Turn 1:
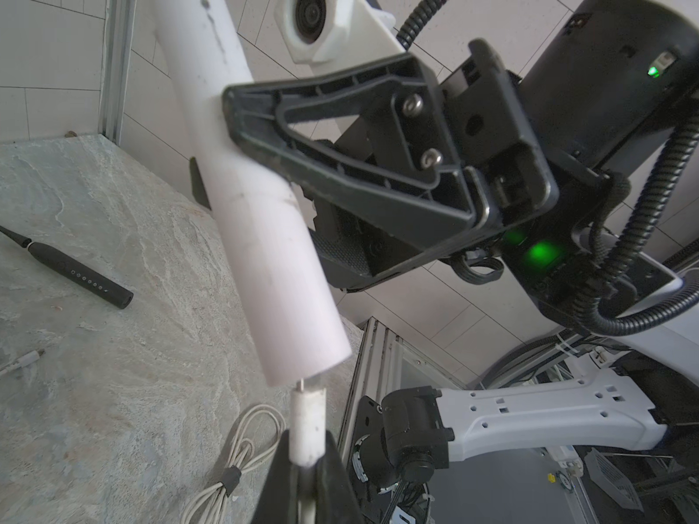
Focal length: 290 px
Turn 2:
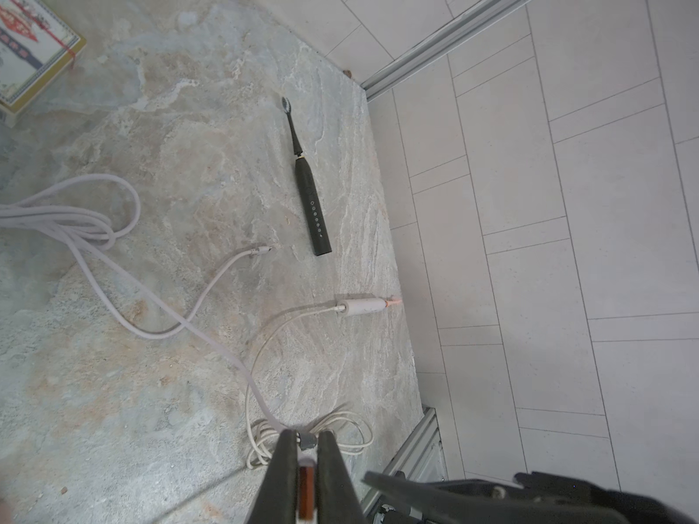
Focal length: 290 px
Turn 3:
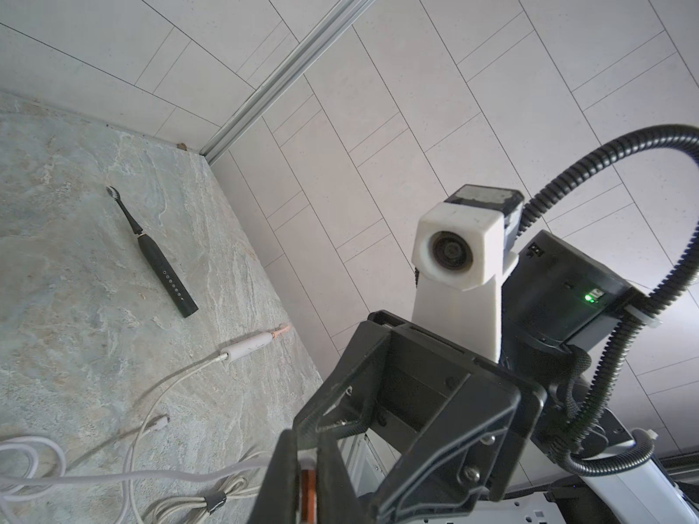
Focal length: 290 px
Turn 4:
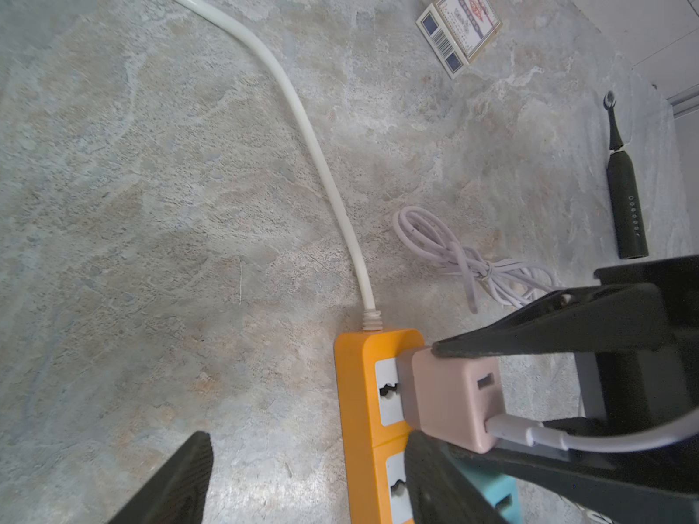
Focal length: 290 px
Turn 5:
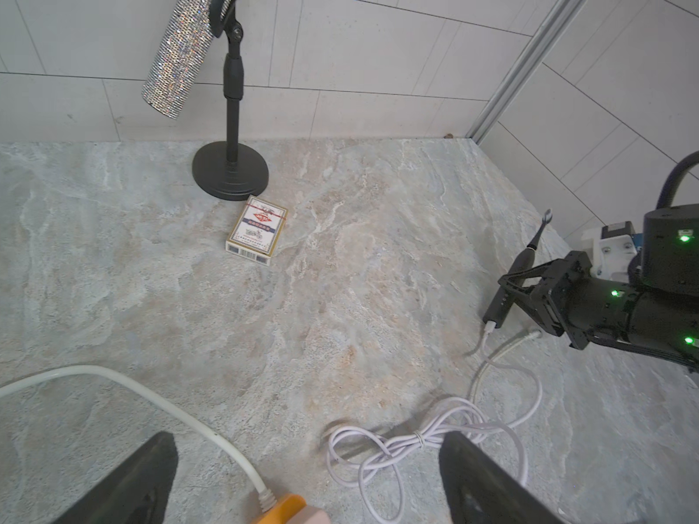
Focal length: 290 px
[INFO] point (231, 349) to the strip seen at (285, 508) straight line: 14.0 cm
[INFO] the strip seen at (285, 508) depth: 21.3 cm
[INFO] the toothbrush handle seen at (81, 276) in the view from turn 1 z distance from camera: 32.9 cm
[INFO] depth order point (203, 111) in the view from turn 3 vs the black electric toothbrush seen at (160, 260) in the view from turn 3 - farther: Point (203, 111) in the view from turn 3
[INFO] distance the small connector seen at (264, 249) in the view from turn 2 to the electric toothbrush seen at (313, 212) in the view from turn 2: 10.3 cm
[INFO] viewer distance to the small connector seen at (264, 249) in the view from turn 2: 34.3 cm
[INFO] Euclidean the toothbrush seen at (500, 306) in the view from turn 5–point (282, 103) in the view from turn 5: 45.7 cm
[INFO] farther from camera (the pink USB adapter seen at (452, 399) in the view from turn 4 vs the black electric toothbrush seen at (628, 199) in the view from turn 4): The black electric toothbrush
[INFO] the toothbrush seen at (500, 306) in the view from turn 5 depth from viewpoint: 43.6 cm
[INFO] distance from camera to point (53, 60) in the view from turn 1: 43.7 cm
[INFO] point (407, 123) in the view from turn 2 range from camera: 67.7 cm
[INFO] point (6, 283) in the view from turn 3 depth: 24.8 cm
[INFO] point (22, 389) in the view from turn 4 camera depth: 10.2 cm
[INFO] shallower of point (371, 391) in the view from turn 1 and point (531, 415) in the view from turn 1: Point (531, 415) in the view from turn 1
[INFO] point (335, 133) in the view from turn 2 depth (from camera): 53.6 cm
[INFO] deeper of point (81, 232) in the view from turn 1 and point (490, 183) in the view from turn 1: Point (81, 232) in the view from turn 1
